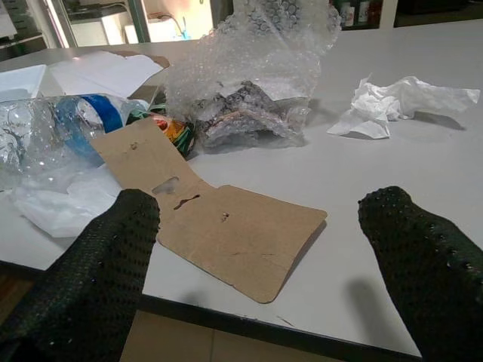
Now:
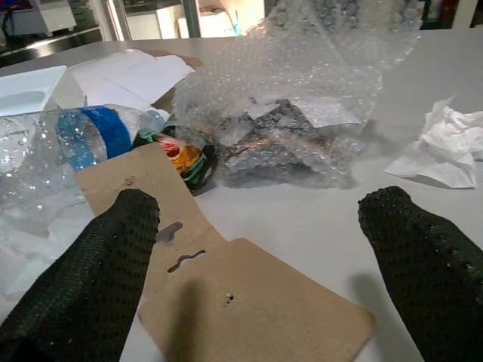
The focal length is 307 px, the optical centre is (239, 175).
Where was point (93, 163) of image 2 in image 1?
[94, 138]
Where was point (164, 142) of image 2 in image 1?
[154, 119]
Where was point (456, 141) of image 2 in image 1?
[376, 105]
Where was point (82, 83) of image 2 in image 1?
[58, 81]
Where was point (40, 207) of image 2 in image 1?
[51, 179]
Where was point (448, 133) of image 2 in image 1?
[370, 100]
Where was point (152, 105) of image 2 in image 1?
[128, 98]
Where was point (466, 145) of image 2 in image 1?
[383, 109]
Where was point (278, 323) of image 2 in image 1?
[262, 225]
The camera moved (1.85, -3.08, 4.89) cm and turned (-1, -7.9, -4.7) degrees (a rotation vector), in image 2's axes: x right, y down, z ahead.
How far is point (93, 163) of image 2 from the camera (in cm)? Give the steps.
In image 1: (94, 138)
Lens distortion: small
With the camera's turn undone = (94, 138) rotated by (1, 7.9, 4.7) degrees = (146, 125)
Shift in x = 146 - 93 = 53 px
Pixels from centre = 146 - 239 = -93 px
Depth = (focal length · move right - pixels from centre · move ahead) / shift = (307 · 1.85 - (-93) · 4.89) / 53 = (567.95 - (-454.77)) / 53 = 1022.72 / 53 = 19.3 cm
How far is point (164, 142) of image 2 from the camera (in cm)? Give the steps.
In image 1: (154, 119)
Lens distortion: small
With the camera's turn undone = (154, 119) rotated by (1, 7.9, 4.7) degrees = (203, 110)
Shift in x = 203 - 164 = 39 px
Pixels from centre = 203 - 239 = -36 px
Depth = (focal length · move right - pixels from centre · move ahead) / shift = (307 · 1.85 - (-36) · 4.89) / 39 = (567.95 - (-176.04)) / 39 = 743.99 / 39 = 19.1 cm
